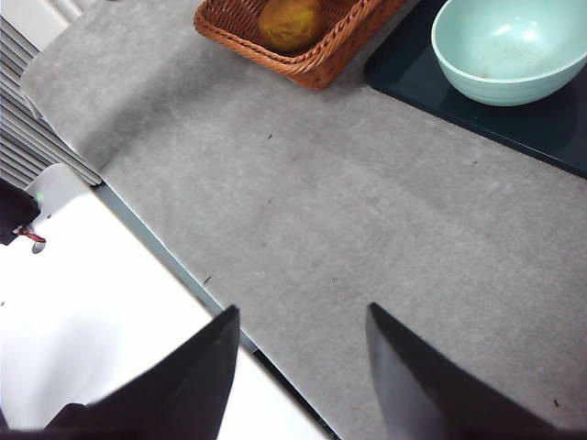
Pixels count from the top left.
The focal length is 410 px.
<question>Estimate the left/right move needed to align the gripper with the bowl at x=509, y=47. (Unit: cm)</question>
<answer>right 18.4 cm</answer>
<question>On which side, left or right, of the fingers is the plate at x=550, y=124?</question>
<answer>right</answer>
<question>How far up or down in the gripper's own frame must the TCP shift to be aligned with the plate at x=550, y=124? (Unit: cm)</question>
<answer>up 2.3 cm</answer>
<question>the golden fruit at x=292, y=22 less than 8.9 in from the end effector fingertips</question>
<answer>no</answer>
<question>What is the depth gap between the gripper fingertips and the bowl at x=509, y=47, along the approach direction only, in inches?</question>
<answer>roughly 11.5 in</answer>
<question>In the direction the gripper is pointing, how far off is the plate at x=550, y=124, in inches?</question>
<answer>roughly 8.9 in</answer>
